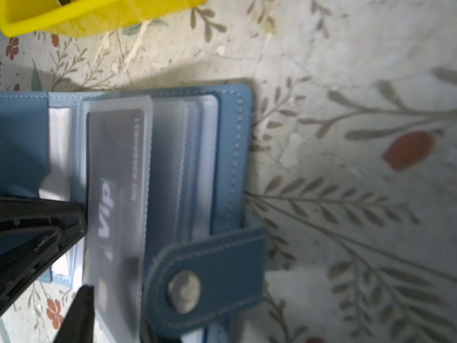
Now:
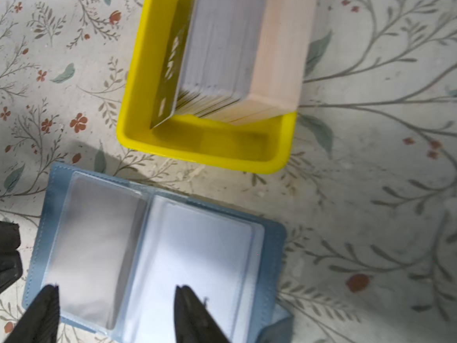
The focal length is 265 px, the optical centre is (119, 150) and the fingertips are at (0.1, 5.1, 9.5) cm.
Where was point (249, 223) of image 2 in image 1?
[193, 99]
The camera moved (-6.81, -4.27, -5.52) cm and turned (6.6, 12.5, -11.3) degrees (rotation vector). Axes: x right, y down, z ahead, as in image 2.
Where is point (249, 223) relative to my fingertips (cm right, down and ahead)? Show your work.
Match in image 1: (193, 99)
Lens distortion: small
With the camera's turn undone = (193, 99) rotated by (-6.6, -12.5, 11.3) degrees = (138, 140)
Disparity in x = 138 - 249 = -111 px
Pixels from centre = 138 - 119 = 19 px
Depth = (focal length * move right - pixels from centre * move ahead) / disparity = (265 * (-6.81) - 19 * (-5.52)) / (-111) = (-1804.65 - (-104.88)) / (-111) = -1699.77 / (-111) = 15.3 cm
Right of the camera ≈ 7.6 cm
Down from the camera ≈ 3.9 cm
Offset = (right, down, depth) - fingertips = (7.6, 3.9, 15.3) - (0.1, 5.1, 9.5) = (7.5, -1.2, 5.8) cm
Is that point where the fingertips would close? no
